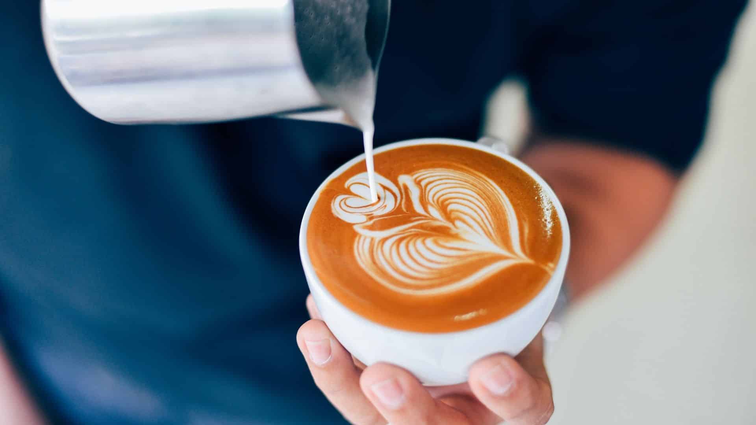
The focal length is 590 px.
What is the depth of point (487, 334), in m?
0.21
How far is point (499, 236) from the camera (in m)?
0.24
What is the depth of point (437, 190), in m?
0.27
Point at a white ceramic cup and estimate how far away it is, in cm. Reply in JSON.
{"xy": [435, 347], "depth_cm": 21.0}
